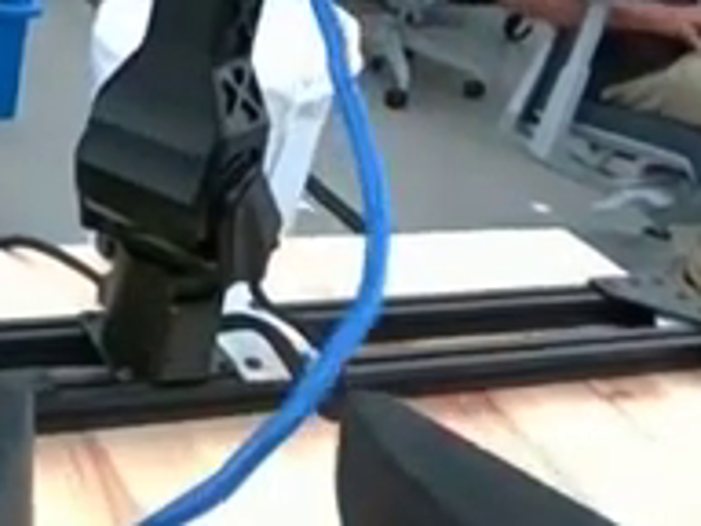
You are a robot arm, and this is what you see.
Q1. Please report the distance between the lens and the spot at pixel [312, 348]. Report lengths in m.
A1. 0.64 m or so.

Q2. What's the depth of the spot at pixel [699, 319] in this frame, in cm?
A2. Its depth is about 80 cm.

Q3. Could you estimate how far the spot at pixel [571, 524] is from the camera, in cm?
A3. I'd estimate 8 cm.

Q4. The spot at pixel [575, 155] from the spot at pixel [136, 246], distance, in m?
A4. approx 1.86 m

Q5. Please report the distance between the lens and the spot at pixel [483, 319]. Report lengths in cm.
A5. Looks like 74 cm.

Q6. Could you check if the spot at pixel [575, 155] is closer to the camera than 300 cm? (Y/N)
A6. Y

